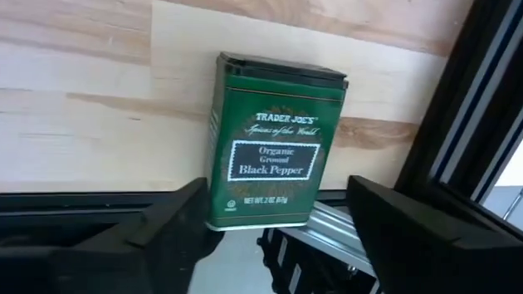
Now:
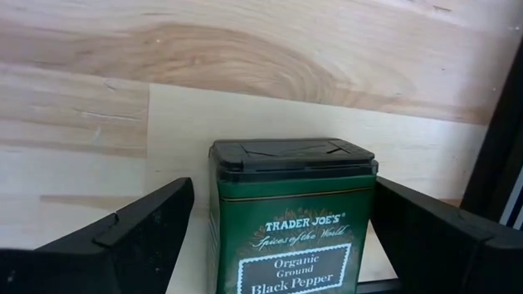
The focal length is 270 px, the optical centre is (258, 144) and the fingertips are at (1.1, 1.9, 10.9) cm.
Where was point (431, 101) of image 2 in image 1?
[397, 31]
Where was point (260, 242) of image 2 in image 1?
[250, 128]
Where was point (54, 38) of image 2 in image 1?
out of view
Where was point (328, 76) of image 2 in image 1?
[304, 1]
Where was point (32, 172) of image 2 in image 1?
[58, 71]
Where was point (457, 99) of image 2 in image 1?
[422, 30]
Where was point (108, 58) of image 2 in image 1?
out of view
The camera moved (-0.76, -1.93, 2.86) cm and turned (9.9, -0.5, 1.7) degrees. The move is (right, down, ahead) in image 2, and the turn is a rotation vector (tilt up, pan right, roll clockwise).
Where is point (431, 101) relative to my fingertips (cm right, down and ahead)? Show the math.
Same point in image 1: (397, 31)
Lens distortion: small
With the camera's turn undone = (397, 31) rotated by (-9.9, 0.5, -1.7) degrees = (390, 78)
Disparity in x = 390 - 431 = -41 px
Pixels from centre = 390 - 258 = 132 px
Depth = (focal length × move right - pixels from centre × move ahead) / disparity = (270 × (-0.76) - 132 × 2.86) / (-41) = (-205.2 - 377.52) / (-41) = -582.72 / (-41) = 14.2 cm
Right of the camera = (x - centre x) × depth / focal length = (431 - 258) × 14.2 / 270 = 9.1 cm
Down from the camera = (y - centre y) × depth / focal length = (101 - 144) × 14.2 / 270 = -2.3 cm
Offset = (right, down, depth) - fingertips = (9.1, -2.3, 14.2) - (1.1, 1.9, 10.9) = (8.0, -4.2, 3.3) cm
Between the fingers? no
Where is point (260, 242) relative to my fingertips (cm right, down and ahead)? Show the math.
Same point in image 1: (250, 128)
Lens distortion: small
With the camera's turn undone = (250, 128) rotated by (-9.9, 0.5, -1.7) degrees = (253, 175)
Disparity in y = 175 - 242 = -67 px
Pixels from centre = 175 - 144 = 31 px
Depth = (focal length × move down - pixels from centre × move ahead) / disparity = (270 × (-1.93) - 31 × 2.86) / (-67) = (-521.1 - 88.66) / (-67) = -609.76 / (-67) = 9.1 cm
Right of the camera = (x - centre x) × depth / focal length = (260 - 258) × 9.1 / 270 = 0.1 cm
Down from the camera = (y - centre y) × depth / focal length = (242 - 144) × 9.1 / 270 = 3.3 cm
Offset = (right, down, depth) - fingertips = (0.1, 3.3, 9.1) - (1.1, 1.9, 10.9) = (-1.0, 1.4, -1.8) cm
Between the fingers? yes
